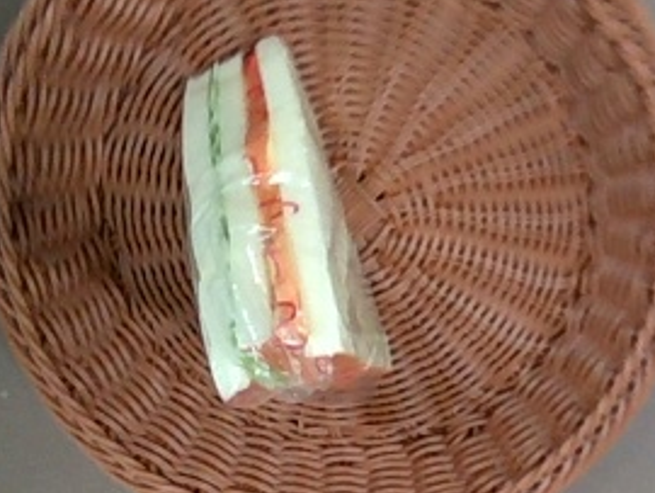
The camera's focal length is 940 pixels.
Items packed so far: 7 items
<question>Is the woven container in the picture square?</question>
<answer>No, the woven container is round.</answer>
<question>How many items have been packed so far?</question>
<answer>7 items</answer>
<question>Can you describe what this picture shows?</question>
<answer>A sandwich in clear plastic wrap lies in a round, reddish-brown wicker basket, seen from above.</answer>
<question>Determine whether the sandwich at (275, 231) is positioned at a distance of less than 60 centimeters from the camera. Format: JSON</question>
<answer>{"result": true}</answer>
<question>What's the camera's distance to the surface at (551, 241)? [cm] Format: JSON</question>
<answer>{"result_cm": 41.4}</answer>
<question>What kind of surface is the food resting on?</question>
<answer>The inside of a wicker basket</answer>
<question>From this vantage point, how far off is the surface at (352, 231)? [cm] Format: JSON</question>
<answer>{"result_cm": 42.2}</answer>
